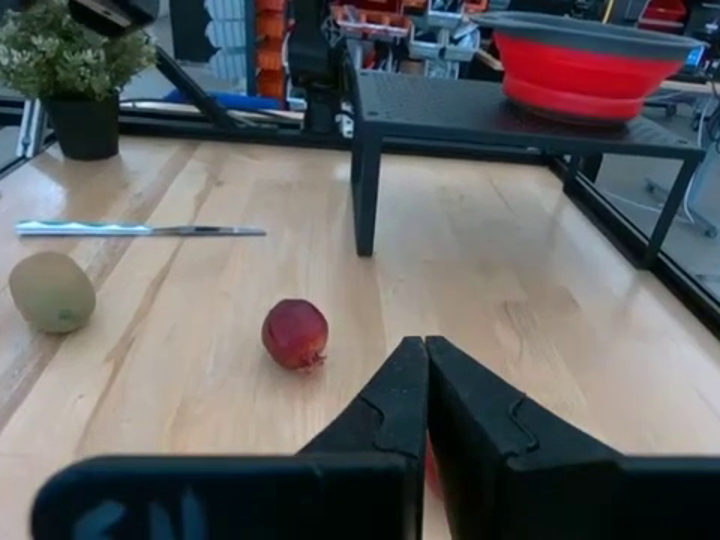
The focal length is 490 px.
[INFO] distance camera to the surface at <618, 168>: 133.9 in
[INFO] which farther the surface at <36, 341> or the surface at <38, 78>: the surface at <38, 78>
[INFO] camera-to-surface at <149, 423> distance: 11.7 in
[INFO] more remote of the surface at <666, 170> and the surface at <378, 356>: the surface at <666, 170>
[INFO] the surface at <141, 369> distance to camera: 13.1 in
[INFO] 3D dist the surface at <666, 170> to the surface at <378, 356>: 147.3 in
